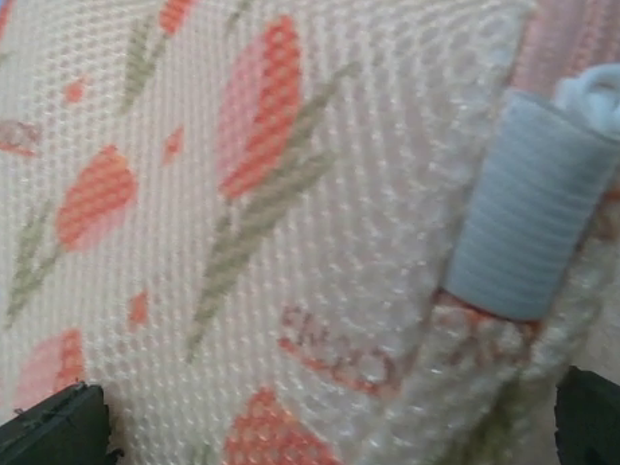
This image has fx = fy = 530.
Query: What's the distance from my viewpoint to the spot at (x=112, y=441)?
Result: 97 mm
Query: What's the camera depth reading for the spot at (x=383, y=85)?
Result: 73 mm
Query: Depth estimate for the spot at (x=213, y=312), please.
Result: 87 mm
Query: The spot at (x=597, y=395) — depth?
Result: 79 mm
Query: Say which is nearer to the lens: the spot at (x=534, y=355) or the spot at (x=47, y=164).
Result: the spot at (x=534, y=355)
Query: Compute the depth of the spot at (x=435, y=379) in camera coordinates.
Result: 72 mm
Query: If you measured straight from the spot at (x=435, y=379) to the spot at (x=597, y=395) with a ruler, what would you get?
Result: 28 mm
